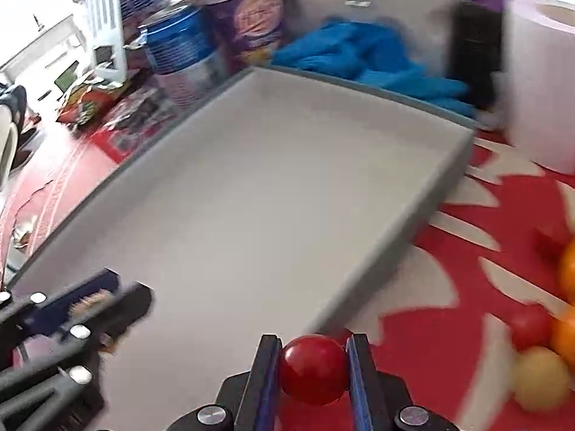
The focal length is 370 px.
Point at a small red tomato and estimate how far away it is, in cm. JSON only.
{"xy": [313, 369], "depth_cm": 10.6}
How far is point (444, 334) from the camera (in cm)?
16.7
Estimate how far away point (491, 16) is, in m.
0.192
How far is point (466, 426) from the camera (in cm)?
13.9
